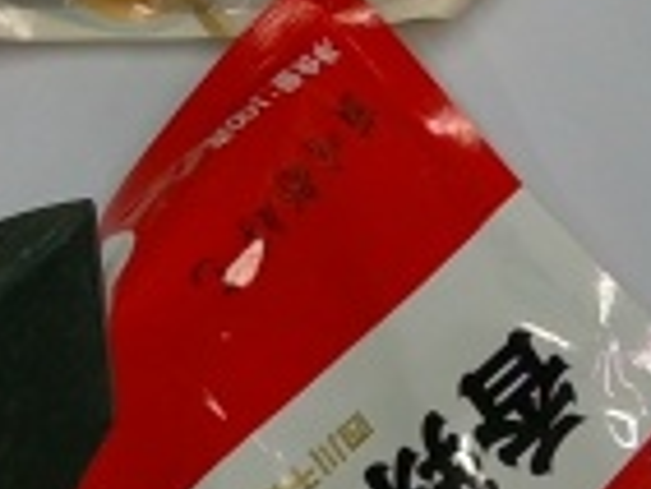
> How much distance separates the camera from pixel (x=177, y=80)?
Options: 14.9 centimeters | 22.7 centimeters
22.7 centimeters
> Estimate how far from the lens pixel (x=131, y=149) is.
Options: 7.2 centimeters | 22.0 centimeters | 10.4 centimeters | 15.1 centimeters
22.0 centimeters
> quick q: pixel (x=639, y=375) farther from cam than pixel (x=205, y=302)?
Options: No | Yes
Yes
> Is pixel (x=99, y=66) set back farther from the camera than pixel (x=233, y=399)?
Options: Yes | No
Yes
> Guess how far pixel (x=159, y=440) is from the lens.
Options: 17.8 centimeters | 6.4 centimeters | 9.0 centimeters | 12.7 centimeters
17.8 centimeters
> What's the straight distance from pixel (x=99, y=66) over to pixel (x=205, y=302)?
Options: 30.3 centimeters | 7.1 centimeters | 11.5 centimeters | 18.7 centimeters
7.1 centimeters
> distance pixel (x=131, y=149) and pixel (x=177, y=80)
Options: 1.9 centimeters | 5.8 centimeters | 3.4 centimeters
1.9 centimeters
